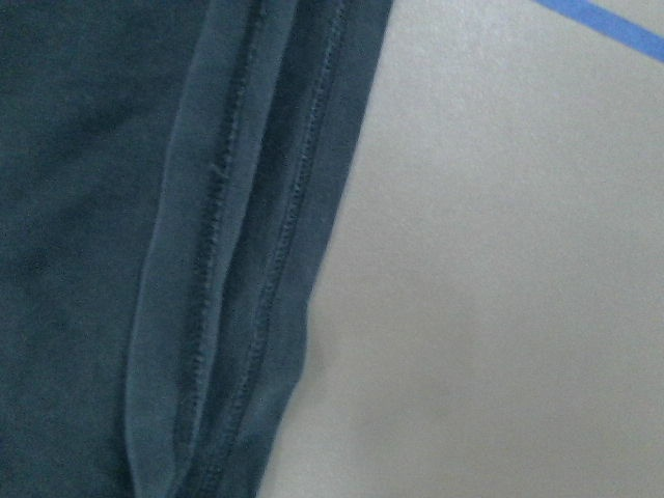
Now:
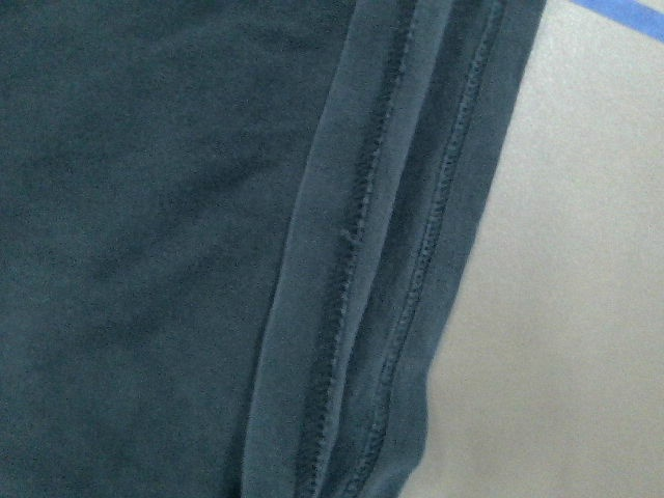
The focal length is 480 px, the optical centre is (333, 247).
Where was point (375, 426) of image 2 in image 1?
[254, 346]
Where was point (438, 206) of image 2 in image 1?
[309, 146]
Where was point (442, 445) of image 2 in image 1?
[322, 364]
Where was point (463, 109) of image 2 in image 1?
[328, 54]
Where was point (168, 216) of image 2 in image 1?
[47, 157]
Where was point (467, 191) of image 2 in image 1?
[339, 131]
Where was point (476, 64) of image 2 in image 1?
[341, 13]
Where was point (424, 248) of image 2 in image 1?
[297, 184]
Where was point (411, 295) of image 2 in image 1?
[286, 227]
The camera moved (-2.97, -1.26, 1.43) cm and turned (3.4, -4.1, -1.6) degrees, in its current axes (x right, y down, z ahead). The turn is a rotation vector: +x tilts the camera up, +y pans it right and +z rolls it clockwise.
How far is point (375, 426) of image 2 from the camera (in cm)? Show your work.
Match in image 1: (254, 346)
Lens distortion: small
With the camera's turn undone = (254, 346) rotated by (-3.4, 4.1, 1.6) degrees = (285, 373)
Parallax in x = 285 - 375 = -90 px
Pixels from centre = 285 - 333 = -48 px
Depth = (focal length * move right - pixels from centre * move ahead) / parallax = (480 * (-2.97) - (-48) * 1.43) / (-90) = (-1425.6 - (-68.64)) / (-90) = -1356.96 / (-90) = 15.1 cm
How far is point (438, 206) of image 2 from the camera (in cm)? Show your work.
Match in image 1: (309, 146)
Lens distortion: small
With the camera's turn undone = (309, 146) rotated by (-3.4, 4.1, 1.6) degrees = (346, 175)
Parallax in x = 346 - 438 = -92 px
Pixels from centre = 346 - 333 = 13 px
Depth = (focal length * move right - pixels from centre * move ahead) / parallax = (480 * (-2.97) - 13 * 1.43) / (-92) = (-1425.6 - 18.59) / (-92) = -1444.19 / (-92) = 15.7 cm
